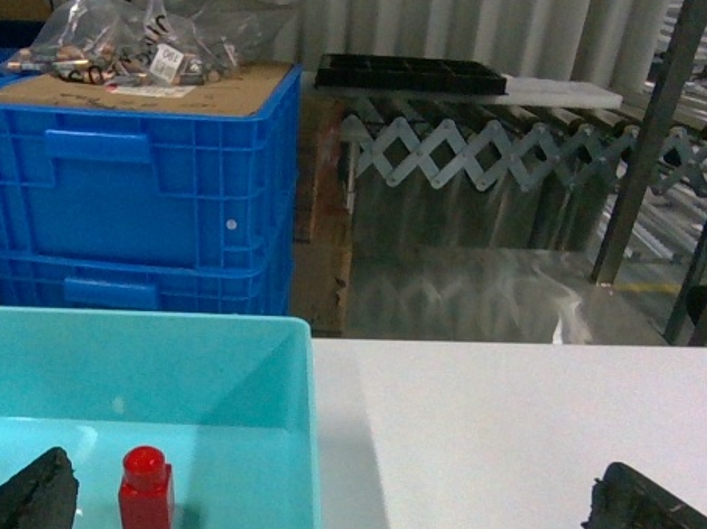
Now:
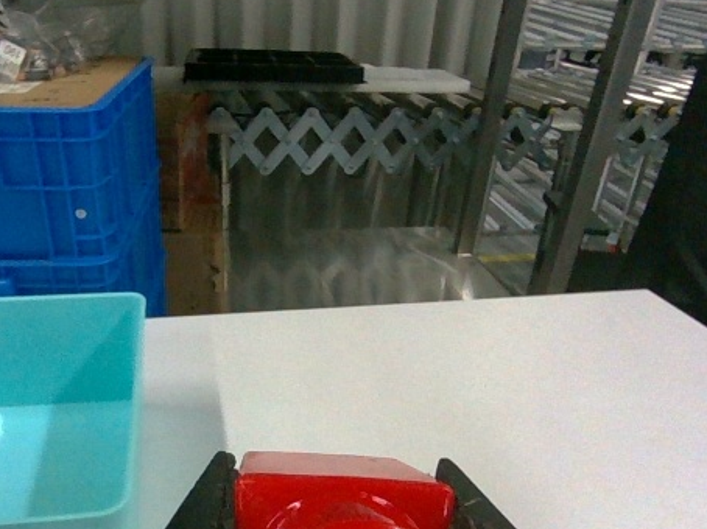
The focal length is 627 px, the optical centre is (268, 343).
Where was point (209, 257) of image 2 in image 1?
[336, 270]
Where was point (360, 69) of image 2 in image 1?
[502, 80]
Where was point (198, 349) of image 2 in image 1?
[344, 376]
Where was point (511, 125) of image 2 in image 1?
[668, 146]
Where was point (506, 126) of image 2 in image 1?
[663, 148]
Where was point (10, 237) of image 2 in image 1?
[159, 243]
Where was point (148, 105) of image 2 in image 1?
[295, 112]
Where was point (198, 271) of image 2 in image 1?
[323, 284]
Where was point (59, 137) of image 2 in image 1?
[221, 146]
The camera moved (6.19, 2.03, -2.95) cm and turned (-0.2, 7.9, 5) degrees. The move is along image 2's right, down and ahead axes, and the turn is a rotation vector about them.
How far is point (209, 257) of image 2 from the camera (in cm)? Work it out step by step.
Match in image 1: (336, 270)
Lens distortion: small
Without the rotation = (336, 270) rotated by (0.2, -7.9, -5) degrees = (243, 266)
Shift in x = 243 - 209 = 34 px
Pixels from centre = 243 - 268 = -25 px
Depth = (focal length * move right - pixels from centre * move ahead) / shift = (627 * 6.19 - (-25) * (-2.95)) / 34 = (3881.13 - 73.75) / 34 = 3807.38 / 34 = 112.0 cm
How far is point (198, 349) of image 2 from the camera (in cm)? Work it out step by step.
Match in image 1: (344, 376)
Lens distortion: small
Without the rotation = (344, 376) rotated by (0.2, -7.9, -5) degrees = (260, 371)
Shift in x = 260 - 198 = 62 px
Pixels from centre = 260 - 268 = -8 px
Depth = (focal length * move right - pixels from centre * move ahead) / shift = (627 * 6.19 - (-8) * (-2.95)) / 62 = (3881.13 - 23.6) / 62 = 3857.53 / 62 = 62.2 cm
